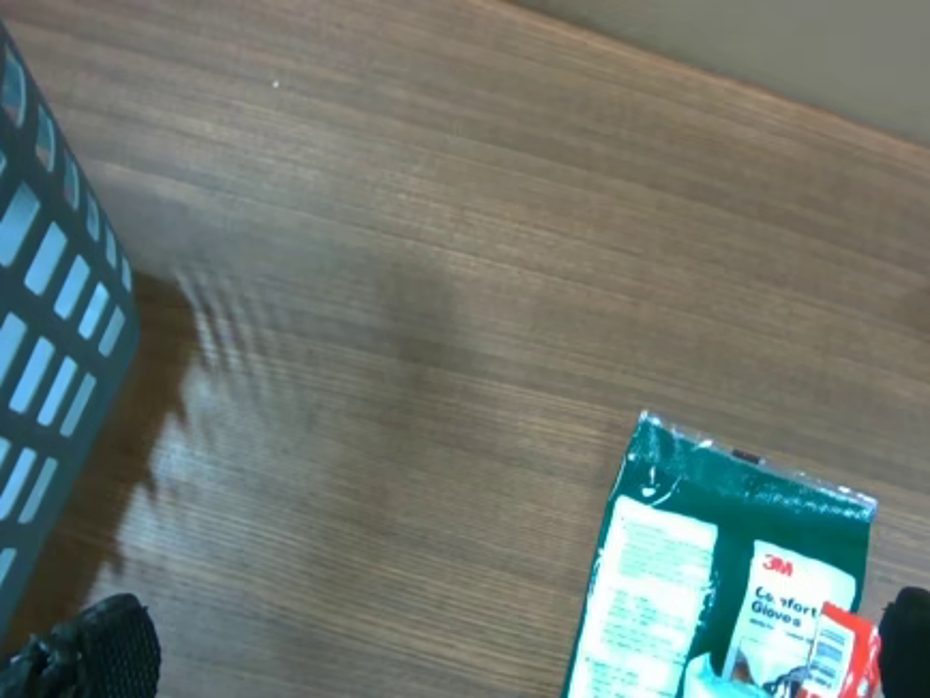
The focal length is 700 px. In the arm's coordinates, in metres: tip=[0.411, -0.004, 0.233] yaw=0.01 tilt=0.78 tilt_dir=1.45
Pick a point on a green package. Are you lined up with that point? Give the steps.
Green package: at (736, 538)
Going straight down, the gripper lands at: (447, 620)
Offset right in the picture ≈ 0.139 m
Offset up in the picture ≈ 0.040 m
Picture right, in the arm's axes = (cos(yaw), sin(yaw)) = (cos(0.01), sin(0.01)) = (1.000, 0.010)
Picture up, in the arm's axes = (-sin(yaw), cos(yaw)) = (-0.010, 1.000)
Move = offset right × picture right + offset up × picture up = 0.139 × (1.000, 0.010) + 0.040 × (-0.010, 1.000) = (0.139, 0.041) m
Target = tip + move = (0.411, -0.004) + (0.139, 0.041) = (0.550, 0.037) m
Length of the move = √(0.139² + 0.041²) = 0.145 m
Lined up (within 0.02 m)? 0.145 ≥ 0.02, so no
